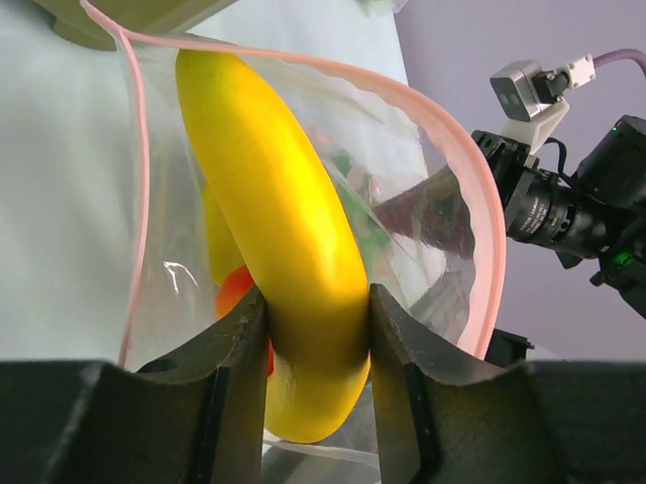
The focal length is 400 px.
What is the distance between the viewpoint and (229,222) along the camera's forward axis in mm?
121

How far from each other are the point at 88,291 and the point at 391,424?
0.658ft

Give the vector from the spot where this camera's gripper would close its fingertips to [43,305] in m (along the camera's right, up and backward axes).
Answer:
(-0.144, -0.017, -0.056)

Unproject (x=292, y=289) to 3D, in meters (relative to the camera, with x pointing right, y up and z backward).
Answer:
(-0.009, -0.015, -0.117)

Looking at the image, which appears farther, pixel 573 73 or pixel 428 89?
pixel 428 89

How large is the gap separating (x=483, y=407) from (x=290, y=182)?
0.08 m

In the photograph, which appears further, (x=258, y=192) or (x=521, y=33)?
(x=521, y=33)

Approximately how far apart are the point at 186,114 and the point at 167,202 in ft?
0.57

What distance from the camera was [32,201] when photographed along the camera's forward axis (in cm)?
20.8

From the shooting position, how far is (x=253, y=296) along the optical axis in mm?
125

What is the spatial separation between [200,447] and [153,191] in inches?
9.31

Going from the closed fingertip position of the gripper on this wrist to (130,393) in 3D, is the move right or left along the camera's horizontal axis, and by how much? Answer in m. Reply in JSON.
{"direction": "left", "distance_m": 0.019}

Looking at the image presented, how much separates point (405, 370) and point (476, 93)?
0.74 meters

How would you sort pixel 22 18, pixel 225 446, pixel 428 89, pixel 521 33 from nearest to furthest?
1. pixel 225 446
2. pixel 22 18
3. pixel 521 33
4. pixel 428 89

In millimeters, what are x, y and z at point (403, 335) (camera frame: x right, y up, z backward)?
(19, -23, -94)

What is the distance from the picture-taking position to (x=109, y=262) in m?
0.24

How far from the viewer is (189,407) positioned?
0.05 metres

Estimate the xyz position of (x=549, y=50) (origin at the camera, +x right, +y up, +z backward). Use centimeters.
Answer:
(36.4, 30.3, -63.6)

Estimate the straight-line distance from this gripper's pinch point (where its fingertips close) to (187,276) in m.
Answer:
0.16

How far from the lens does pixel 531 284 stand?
733 mm

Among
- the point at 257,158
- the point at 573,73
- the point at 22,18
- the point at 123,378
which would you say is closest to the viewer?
the point at 123,378

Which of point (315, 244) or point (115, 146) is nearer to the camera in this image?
point (315, 244)

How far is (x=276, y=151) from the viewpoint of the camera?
0.11 metres

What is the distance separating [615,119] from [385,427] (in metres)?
0.71

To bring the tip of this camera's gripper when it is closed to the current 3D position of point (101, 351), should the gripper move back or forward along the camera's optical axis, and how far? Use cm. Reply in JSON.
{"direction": "forward", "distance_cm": 7.6}

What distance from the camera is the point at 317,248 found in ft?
0.38

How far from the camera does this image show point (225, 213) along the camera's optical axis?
121mm
